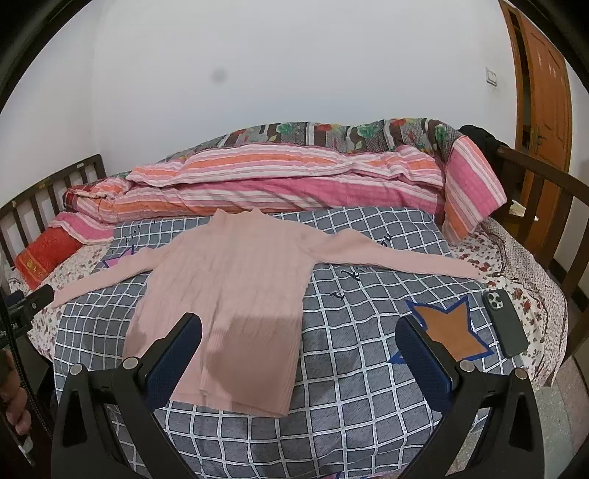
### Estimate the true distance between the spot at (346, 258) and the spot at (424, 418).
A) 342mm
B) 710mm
A)

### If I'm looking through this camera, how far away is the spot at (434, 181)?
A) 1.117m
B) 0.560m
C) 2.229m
B)

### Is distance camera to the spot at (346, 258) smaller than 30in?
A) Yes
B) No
A)

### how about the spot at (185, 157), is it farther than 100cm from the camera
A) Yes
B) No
B)

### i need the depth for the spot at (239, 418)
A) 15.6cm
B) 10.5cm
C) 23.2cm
C)

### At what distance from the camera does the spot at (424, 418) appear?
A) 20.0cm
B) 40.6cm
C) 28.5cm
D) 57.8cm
A)

